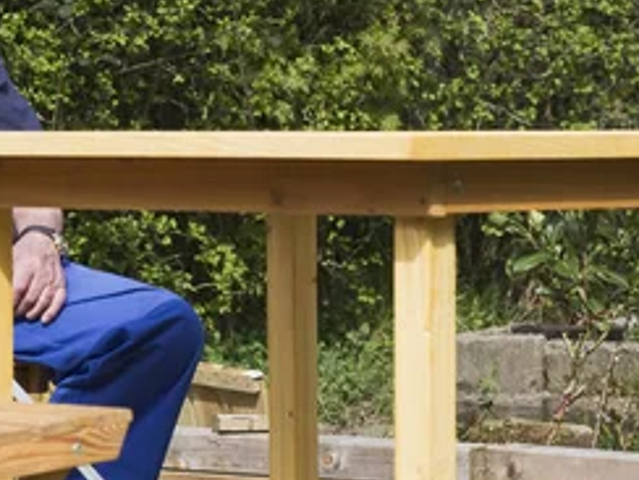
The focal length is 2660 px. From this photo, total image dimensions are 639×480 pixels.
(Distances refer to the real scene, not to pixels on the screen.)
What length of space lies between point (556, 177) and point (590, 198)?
8cm

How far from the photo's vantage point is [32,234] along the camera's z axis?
15.8ft

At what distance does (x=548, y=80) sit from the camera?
9239mm

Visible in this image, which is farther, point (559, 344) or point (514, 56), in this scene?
point (514, 56)

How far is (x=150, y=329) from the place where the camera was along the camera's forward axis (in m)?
4.68

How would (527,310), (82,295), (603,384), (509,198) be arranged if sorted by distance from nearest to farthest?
(509,198), (82,295), (603,384), (527,310)

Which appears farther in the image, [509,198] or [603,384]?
[603,384]

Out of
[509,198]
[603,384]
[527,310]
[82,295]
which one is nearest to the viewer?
[509,198]

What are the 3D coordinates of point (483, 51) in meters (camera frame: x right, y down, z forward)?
(0.56, -0.64, 9.15)

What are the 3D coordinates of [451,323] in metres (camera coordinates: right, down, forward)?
(0.19, 0.12, 3.77)

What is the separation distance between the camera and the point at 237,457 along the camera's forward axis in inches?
237

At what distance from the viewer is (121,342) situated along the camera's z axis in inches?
184

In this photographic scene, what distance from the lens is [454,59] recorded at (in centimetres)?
928

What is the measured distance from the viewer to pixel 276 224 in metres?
4.68

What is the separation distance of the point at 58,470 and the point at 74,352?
1056 millimetres

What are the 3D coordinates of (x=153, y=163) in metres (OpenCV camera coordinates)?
(-0.25, -0.11, 3.99)

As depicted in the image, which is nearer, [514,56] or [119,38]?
[119,38]

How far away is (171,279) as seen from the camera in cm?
824

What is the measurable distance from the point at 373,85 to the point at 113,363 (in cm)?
403

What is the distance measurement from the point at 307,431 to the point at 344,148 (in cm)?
120

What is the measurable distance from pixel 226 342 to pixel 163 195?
458 cm

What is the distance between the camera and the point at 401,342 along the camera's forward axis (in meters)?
3.75

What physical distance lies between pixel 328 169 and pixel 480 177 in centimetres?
22
